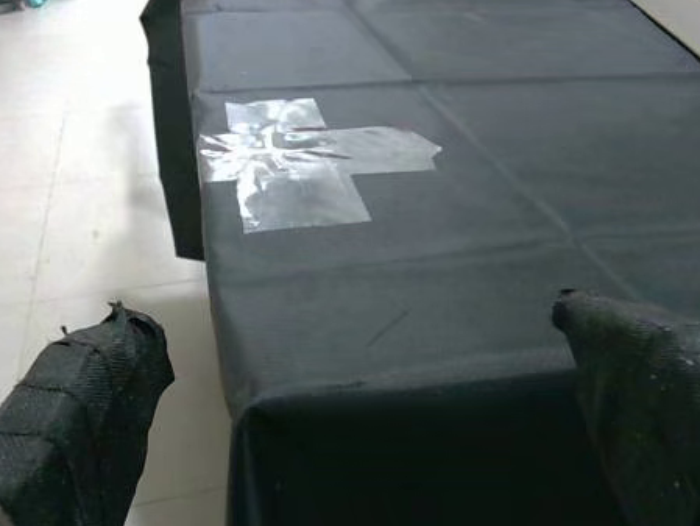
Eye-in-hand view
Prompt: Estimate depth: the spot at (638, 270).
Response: 0.259 metres

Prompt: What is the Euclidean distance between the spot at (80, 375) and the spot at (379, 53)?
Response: 0.442 metres

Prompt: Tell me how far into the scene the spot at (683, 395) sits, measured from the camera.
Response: 0.074 metres

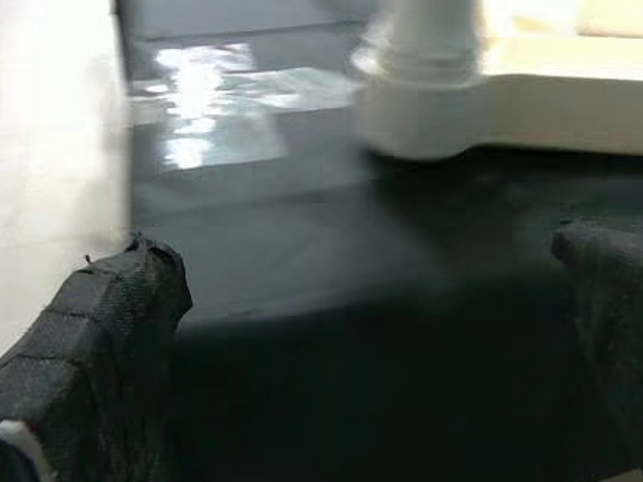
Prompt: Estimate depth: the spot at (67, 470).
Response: 0.066 metres

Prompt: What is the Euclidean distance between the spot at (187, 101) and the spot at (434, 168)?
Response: 0.139 metres

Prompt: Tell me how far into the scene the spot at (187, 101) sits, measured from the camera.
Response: 0.319 metres

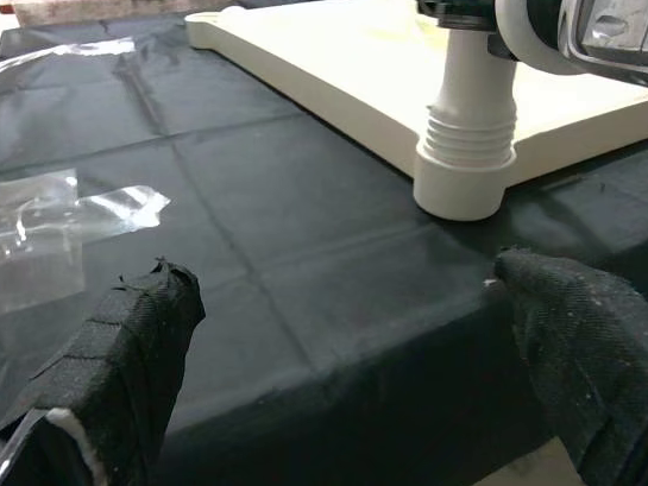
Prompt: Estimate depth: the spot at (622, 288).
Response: 0.077 metres

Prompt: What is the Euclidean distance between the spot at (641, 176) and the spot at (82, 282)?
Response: 0.352 metres

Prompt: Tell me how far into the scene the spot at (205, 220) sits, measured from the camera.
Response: 0.298 metres

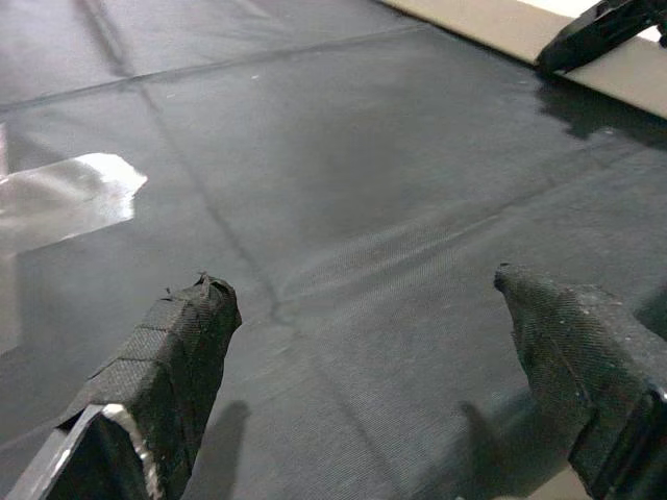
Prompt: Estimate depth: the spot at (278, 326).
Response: 0.190 metres

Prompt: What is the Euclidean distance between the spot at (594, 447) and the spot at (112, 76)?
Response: 0.370 metres

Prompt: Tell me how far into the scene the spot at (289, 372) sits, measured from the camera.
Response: 0.176 metres

